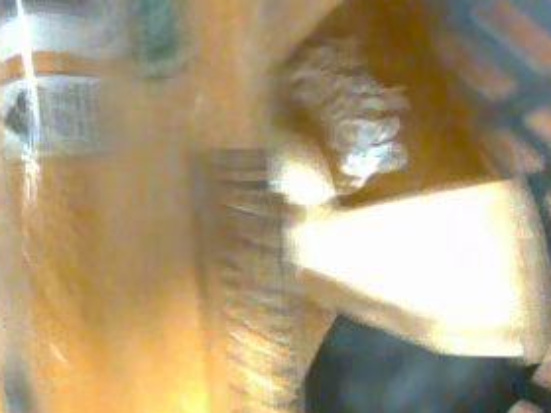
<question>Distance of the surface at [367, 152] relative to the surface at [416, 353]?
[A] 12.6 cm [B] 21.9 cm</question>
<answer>[A] 12.6 cm</answer>
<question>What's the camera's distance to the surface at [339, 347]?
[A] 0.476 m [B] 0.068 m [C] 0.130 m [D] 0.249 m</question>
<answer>[D] 0.249 m</answer>
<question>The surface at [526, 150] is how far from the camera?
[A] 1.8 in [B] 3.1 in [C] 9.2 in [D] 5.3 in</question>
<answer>[C] 9.2 in</answer>
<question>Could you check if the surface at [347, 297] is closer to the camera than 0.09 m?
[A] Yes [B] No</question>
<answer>[B] No</answer>
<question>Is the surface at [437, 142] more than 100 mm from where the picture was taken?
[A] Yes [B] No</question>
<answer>[A] Yes</answer>
